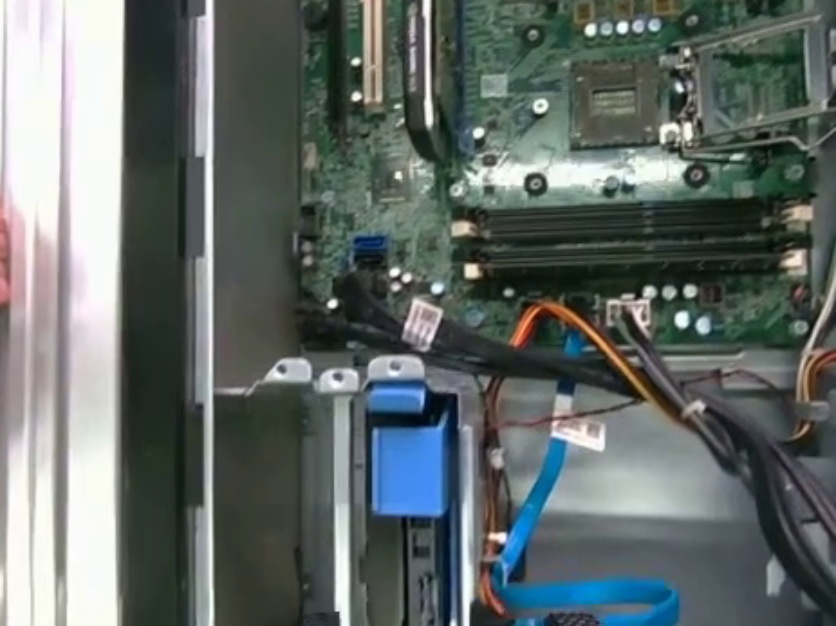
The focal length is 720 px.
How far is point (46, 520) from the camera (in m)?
0.42
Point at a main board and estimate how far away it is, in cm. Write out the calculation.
Pixel: (567, 114)
Endpoints: (304, 137), (818, 137)
Size in pixels = 818 - 304 = 514 px
True size ≈ 24.8 cm
Depth = focal length × true size / size in pixels = 720 × 24.8 / 514 = 34.7 cm
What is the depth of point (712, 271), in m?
0.34
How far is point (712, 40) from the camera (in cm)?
32.9
